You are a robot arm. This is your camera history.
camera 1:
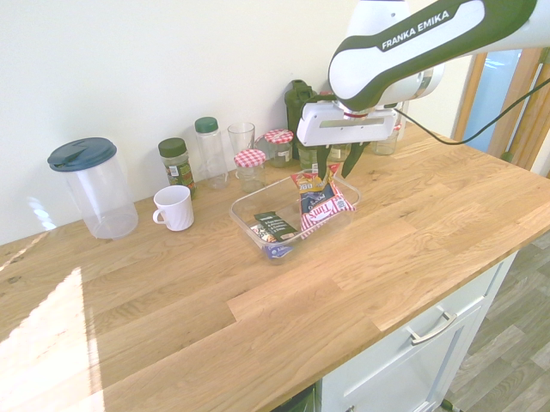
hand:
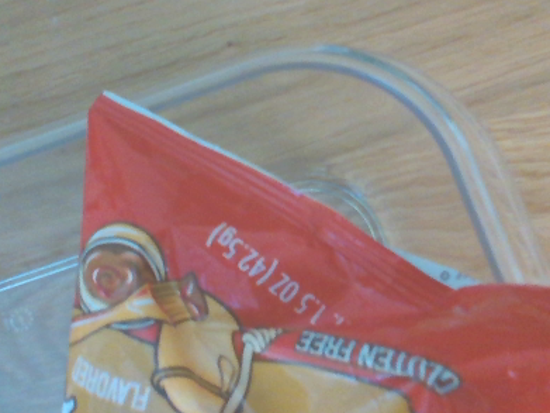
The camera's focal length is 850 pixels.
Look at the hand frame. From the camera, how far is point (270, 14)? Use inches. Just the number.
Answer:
10.5
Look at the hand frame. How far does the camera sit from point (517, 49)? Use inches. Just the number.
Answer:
10.2
